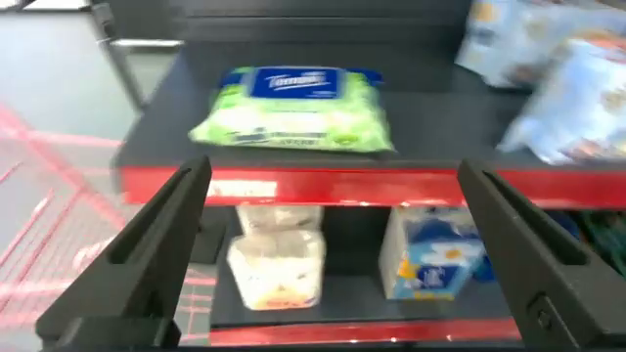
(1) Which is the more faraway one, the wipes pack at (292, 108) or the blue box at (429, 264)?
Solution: blue box
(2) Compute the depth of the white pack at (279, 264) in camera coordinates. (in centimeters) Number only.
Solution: 54.6
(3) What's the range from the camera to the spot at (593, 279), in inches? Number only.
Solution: 2.7
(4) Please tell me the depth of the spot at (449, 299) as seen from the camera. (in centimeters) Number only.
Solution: 65.2
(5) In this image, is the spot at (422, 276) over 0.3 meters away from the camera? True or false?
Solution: true
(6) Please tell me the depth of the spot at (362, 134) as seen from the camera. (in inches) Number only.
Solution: 12.3
